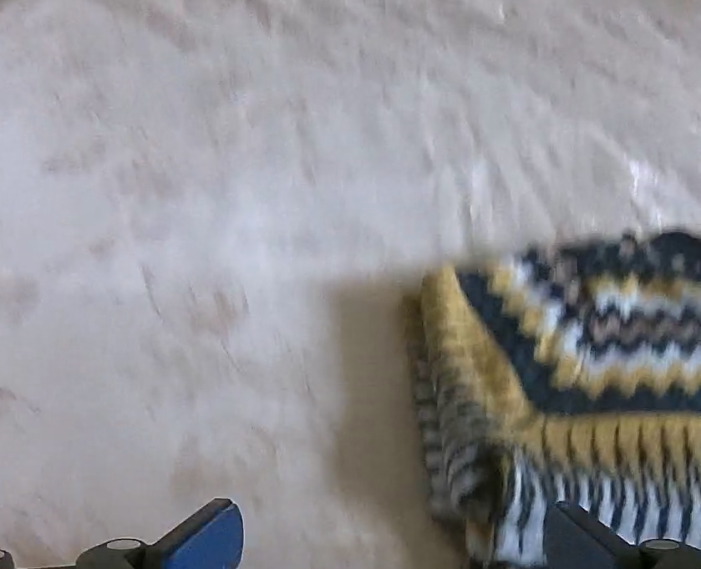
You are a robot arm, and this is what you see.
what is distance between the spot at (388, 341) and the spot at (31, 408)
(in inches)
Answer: 8.5
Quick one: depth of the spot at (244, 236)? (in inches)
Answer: 16.6
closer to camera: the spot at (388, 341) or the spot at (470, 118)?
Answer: spot at (388, 341)
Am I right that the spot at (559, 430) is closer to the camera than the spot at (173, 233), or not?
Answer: Yes
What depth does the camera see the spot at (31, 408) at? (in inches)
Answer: 12.7
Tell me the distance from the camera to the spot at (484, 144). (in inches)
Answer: 20.2
